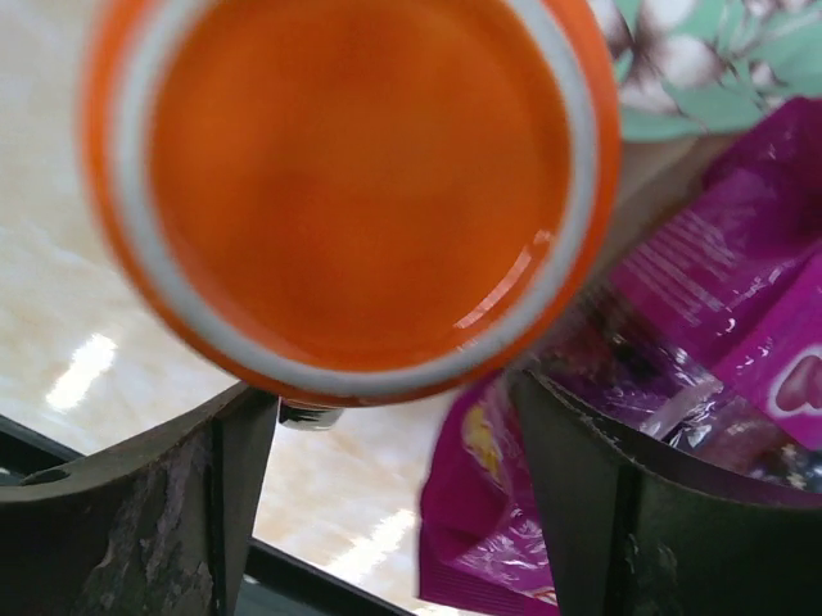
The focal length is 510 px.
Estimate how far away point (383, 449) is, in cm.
20.4
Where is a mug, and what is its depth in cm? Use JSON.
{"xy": [352, 193], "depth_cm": 7.9}
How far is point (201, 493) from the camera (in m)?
0.092
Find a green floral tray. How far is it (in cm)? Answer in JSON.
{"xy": [700, 64], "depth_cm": 14.7}
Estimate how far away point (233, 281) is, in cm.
8.1
